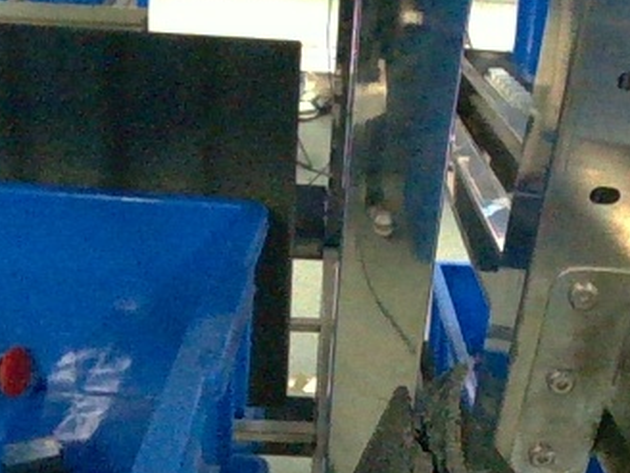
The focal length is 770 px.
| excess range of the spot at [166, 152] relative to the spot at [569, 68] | 26.0 centimeters. |
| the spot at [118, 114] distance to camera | 55.0 centimeters. |
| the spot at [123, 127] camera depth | 55.4 centimeters. |
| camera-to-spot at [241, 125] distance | 54.8 centimeters. |
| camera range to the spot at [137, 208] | 55.2 centimeters. |
